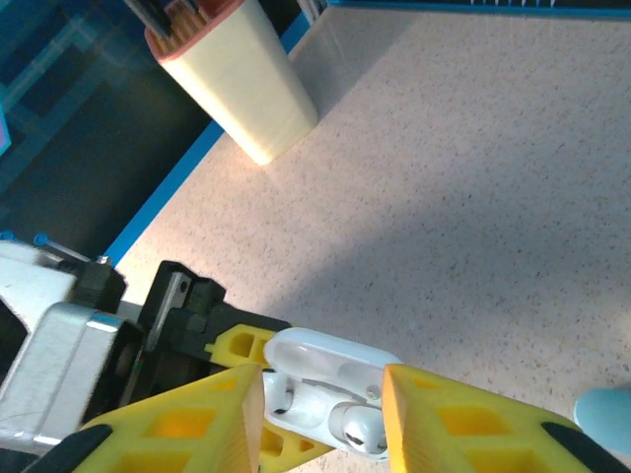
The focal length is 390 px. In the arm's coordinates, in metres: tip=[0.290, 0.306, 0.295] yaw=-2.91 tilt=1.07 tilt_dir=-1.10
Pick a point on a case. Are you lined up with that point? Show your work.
Case: at (330, 370)
Where the gripper would land if lowered vertically: (462, 450)
Gap right in the image ~ -0.019 m
Gap up in the image ~ 0.017 m
Image right, in the arm's axes = (cos(yaw), sin(yaw)) = (cos(-2.91), sin(-2.91)) = (-0.973, -0.230)
Image up, in the arm's axes = (-sin(yaw), cos(yaw)) = (0.230, -0.973)
Move = gap right * image right + gap up * image up = -0.019 * (-0.973, -0.230) + 0.017 * (0.230, -0.973) = (0.022, -0.012) m
Goal = tip + move = (0.290, 0.306) + (0.022, -0.012) = (0.312, 0.294) m
Length of the move = sqrt(0.022**2 + (-0.012)**2) = 0.025 m
Lined up (within 0.02 m)? 0.025 >= 0.02, so no
